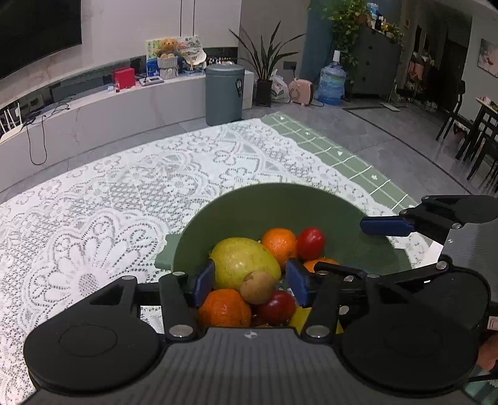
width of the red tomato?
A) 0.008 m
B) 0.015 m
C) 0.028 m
C)

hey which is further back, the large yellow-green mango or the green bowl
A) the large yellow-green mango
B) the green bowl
B)

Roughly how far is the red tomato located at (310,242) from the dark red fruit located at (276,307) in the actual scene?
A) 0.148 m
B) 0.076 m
B)

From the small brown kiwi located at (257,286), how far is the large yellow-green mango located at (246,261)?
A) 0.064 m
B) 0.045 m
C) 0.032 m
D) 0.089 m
C)

